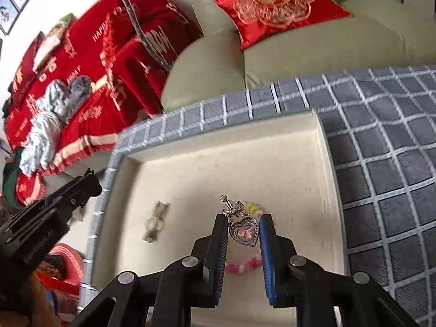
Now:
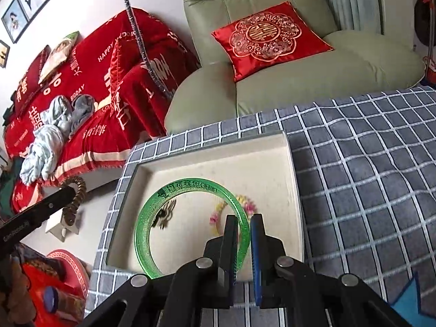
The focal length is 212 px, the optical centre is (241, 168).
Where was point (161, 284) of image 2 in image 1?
on the gripper
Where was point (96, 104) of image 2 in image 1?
[94, 84]
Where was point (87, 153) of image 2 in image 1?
[84, 137]
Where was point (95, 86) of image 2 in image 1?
[92, 66]
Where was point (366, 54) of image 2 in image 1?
[390, 23]
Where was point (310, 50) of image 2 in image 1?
[327, 15]
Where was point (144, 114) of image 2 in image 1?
[141, 91]
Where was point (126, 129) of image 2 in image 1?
[122, 109]
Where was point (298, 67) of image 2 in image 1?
[315, 33]
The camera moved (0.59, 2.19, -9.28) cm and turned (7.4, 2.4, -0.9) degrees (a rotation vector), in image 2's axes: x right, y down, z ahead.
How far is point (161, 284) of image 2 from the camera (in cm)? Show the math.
Match in image 1: it moves with the camera, so can't triangulate
Depth by eye ~ 6.7 cm
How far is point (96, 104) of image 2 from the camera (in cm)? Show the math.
Match in image 1: (94, 84)
Lens distortion: too large to triangulate
Depth by eye ~ 120.3 cm
